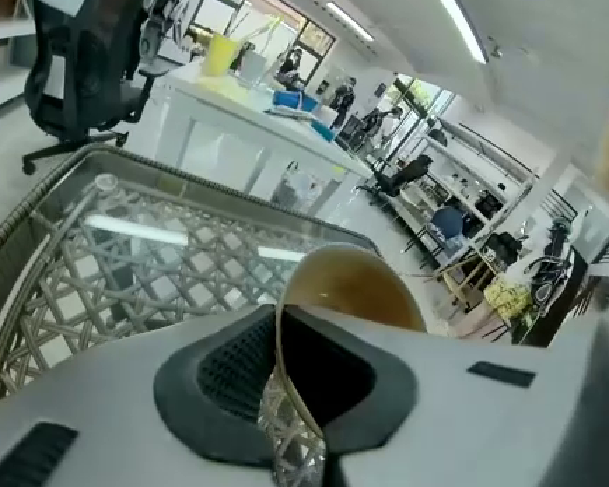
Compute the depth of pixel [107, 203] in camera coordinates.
Maybe 7.5 inches.
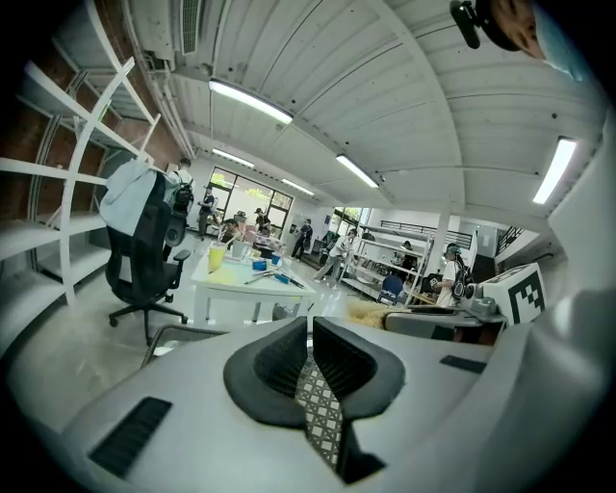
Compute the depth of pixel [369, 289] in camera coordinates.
Maybe 131.6 inches.
